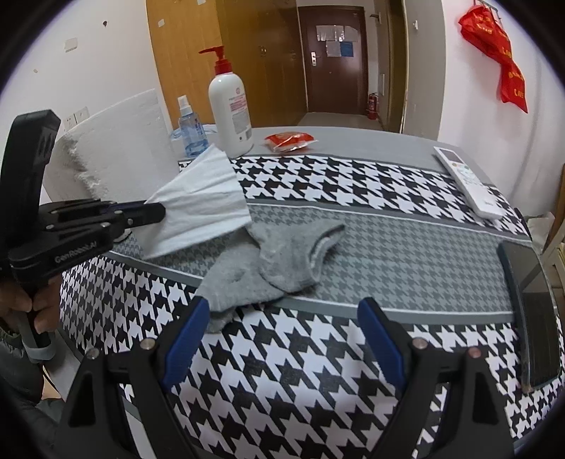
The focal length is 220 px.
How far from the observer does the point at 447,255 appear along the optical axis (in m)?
0.16

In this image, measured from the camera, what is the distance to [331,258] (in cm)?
17.5

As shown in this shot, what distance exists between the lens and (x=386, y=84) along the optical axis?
6.422 ft

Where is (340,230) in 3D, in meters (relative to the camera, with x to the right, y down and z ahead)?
(0.044, -0.008, 0.161)

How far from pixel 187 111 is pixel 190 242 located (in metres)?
0.30

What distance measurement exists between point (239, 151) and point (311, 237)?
0.810 feet

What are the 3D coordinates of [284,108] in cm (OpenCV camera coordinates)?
(1.3, -150.4, 215.1)

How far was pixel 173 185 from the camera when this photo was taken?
0.571 feet

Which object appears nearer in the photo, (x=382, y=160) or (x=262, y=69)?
(x=382, y=160)

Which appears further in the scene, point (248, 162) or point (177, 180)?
point (248, 162)

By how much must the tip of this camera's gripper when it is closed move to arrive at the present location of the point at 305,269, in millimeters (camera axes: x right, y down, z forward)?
(14, -17, 15)

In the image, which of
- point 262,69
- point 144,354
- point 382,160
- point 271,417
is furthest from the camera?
point 262,69

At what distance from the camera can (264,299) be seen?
0.462ft

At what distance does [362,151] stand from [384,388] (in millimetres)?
325

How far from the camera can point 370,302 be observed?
10.2 centimetres

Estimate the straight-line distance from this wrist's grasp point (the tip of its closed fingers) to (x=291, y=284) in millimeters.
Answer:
23

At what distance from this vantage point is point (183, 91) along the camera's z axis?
1158 millimetres

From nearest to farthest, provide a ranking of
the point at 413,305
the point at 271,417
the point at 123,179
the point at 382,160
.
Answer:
1. the point at 271,417
2. the point at 413,305
3. the point at 123,179
4. the point at 382,160

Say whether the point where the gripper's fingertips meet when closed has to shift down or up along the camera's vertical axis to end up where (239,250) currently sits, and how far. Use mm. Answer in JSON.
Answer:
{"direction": "up", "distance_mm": 27}

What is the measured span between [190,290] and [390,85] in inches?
111.22

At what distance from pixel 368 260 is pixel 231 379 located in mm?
137

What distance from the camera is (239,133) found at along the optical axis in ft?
1.03

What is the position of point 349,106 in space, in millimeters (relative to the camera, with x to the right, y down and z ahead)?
(1115, -2254, 3003)

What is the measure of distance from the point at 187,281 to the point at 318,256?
11.3 cm

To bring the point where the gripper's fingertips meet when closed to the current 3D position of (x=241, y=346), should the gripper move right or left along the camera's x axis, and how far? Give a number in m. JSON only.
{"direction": "left", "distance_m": 0.029}

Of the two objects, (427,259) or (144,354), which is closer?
(144,354)

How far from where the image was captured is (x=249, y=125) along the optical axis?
334mm
